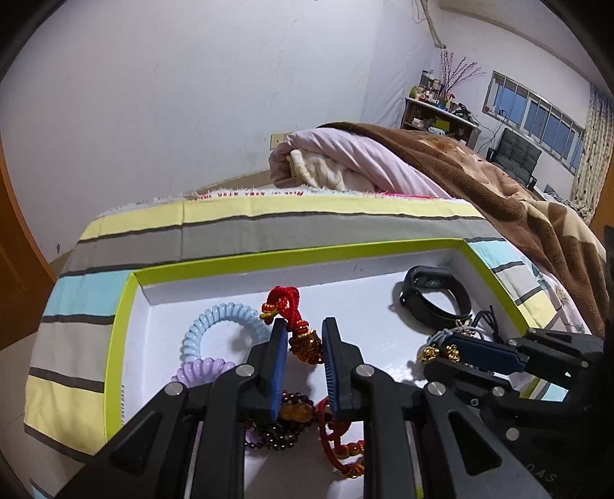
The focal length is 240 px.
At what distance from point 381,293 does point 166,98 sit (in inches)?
41.65

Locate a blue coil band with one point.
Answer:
(215, 326)

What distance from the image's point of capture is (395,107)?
165.9 centimetres

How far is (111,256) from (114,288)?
4.5 centimetres

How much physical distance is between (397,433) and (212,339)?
11.4 cm

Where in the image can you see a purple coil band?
[199,370]

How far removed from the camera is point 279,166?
57.8cm

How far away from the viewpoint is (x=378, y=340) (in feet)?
0.470

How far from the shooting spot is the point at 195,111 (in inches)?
31.23

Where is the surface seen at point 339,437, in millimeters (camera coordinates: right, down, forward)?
(17, 80, 87)

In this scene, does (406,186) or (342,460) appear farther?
(406,186)

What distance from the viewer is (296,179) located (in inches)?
21.18

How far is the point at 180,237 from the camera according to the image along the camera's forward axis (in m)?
0.193

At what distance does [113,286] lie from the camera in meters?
0.144

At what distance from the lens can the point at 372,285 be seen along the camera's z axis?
0.580 feet

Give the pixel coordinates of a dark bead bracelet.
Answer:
(283, 430)

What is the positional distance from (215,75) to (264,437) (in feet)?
3.825

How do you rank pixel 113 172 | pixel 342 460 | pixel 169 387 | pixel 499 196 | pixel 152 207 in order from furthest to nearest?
pixel 113 172
pixel 499 196
pixel 152 207
pixel 342 460
pixel 169 387

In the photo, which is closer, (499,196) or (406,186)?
(406,186)

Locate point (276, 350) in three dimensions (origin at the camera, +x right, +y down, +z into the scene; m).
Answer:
(-0.011, 0.035, 0.091)
